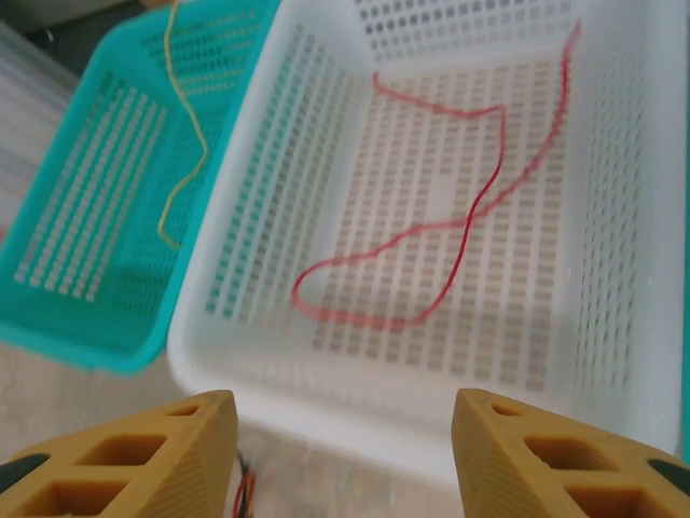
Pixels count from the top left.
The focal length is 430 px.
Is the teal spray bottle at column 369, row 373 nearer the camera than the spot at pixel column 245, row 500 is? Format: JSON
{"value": null}
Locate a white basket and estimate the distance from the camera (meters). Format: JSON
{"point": [356, 422], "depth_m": 0.202}
